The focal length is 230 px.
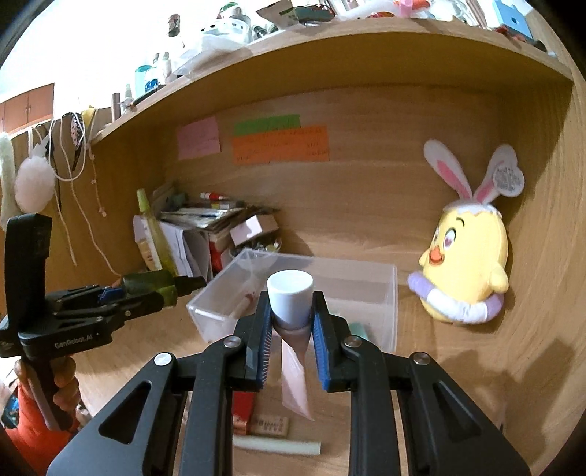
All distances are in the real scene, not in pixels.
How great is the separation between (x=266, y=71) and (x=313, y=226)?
1.008ft

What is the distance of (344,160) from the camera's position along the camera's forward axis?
1.207ft

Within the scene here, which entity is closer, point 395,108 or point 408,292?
point 395,108

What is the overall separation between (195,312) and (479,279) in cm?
36.5

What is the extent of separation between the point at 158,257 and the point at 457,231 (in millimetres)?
533

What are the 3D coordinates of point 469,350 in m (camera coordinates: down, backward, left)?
(0.152, -0.215, -0.255)

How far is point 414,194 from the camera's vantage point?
0.339 metres

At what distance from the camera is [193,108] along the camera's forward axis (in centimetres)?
32.9

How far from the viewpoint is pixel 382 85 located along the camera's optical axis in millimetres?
276

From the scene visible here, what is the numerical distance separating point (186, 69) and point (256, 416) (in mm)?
370

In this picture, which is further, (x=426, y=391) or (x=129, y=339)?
(x=129, y=339)

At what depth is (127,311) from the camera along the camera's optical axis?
0.469ft

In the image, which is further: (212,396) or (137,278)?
(137,278)

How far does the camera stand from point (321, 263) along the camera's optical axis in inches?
13.81

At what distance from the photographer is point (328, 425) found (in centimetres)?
18.1

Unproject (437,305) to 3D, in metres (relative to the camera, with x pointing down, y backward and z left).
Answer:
(0.076, -0.227, -0.183)

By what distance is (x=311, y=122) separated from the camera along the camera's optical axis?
14.04 inches

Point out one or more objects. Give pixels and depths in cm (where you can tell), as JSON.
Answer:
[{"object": "clear plastic box", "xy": [388, 319]}, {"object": "white cap", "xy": [289, 298], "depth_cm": 10.1}]
